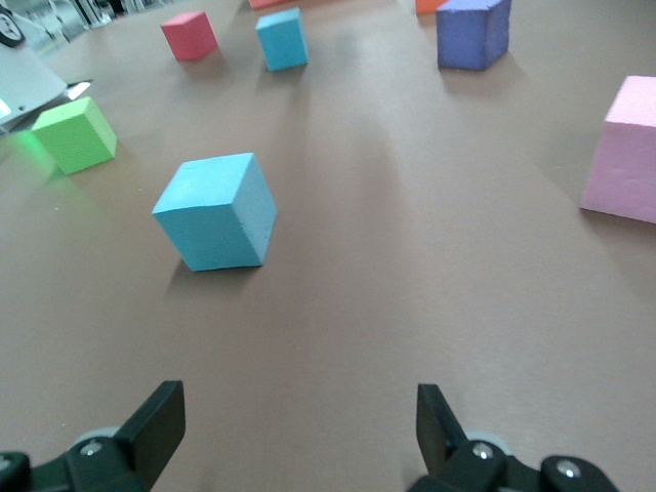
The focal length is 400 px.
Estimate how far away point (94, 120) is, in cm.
47.1
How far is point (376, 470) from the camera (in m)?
0.177
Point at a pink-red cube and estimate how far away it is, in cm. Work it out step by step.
Pixel: (188, 31)
Opposite edges: (169, 45), (210, 26)
Apparent size = sqrt((210 - 169)^2 + (45 - 26)^2) = 45 px
Real size: about 8.2 cm
Depth = focal length * real size / apparent size = 400 * 8.2 / 45 = 72.9 cm
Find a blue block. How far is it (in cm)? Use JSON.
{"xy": [215, 210], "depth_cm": 25.7}
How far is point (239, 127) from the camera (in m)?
0.470
